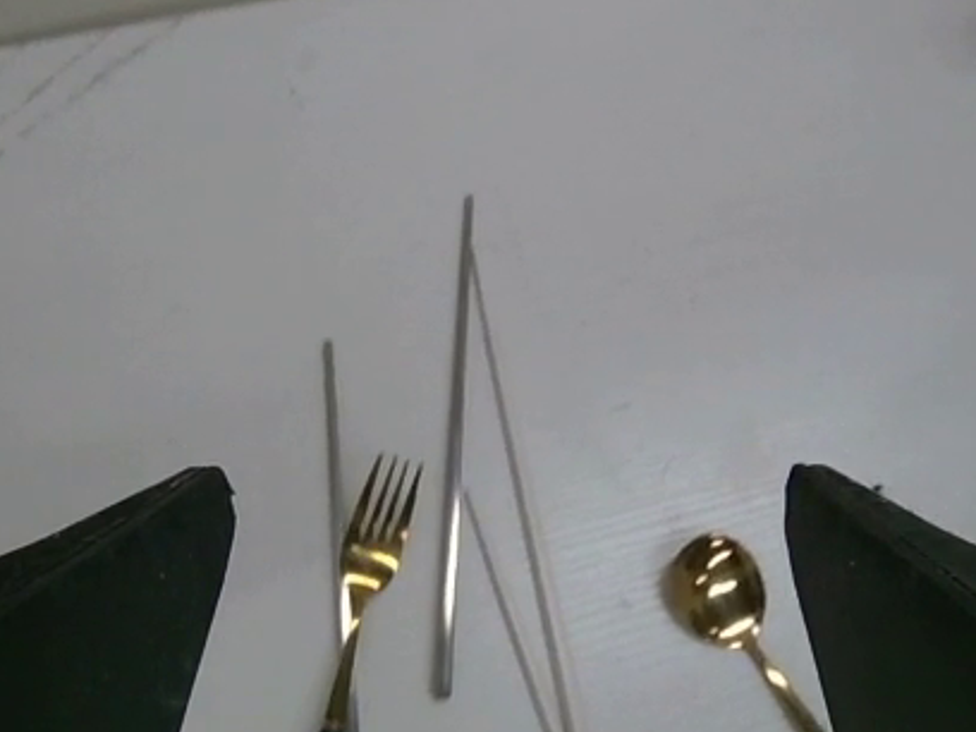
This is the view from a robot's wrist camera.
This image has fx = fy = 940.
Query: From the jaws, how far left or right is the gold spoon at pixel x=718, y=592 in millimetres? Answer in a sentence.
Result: With respect to the gripper tips, the lateral displacement of the gold spoon at pixel x=718, y=592 is 80 mm right.
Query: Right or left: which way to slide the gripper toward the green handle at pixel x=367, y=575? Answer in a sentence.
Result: To grasp the green handle at pixel x=367, y=575, the jaws have to slide left.
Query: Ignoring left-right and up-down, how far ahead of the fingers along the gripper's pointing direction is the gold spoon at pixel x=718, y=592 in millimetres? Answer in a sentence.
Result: Only counting the approach direction, the gold spoon at pixel x=718, y=592 is forward of the fingertip plane by 93 mm.
